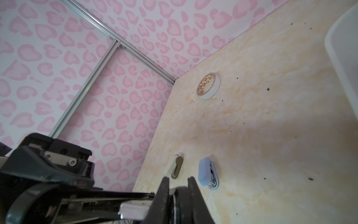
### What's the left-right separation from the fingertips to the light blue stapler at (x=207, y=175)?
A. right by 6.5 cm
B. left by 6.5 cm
A. right by 6.5 cm

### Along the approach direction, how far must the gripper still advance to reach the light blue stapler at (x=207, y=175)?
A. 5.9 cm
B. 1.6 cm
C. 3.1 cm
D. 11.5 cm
D. 11.5 cm

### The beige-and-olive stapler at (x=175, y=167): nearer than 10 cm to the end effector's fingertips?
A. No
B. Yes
A. No

